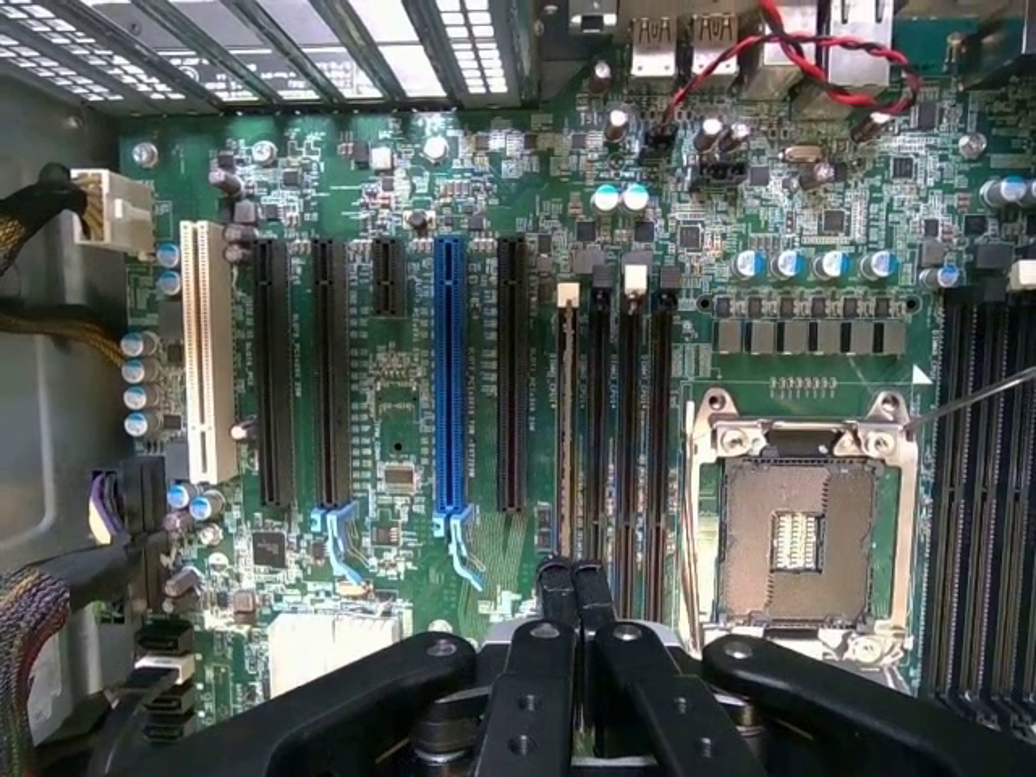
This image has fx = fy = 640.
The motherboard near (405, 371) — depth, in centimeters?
Depth: 21.7 centimeters.

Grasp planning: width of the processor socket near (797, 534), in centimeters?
I'd say 4.8 centimeters.

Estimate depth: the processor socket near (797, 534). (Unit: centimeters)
The processor socket near (797, 534) sits about 21.2 centimeters away.

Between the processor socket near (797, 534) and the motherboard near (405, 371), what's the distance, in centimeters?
Straight line: 14.3 centimeters.

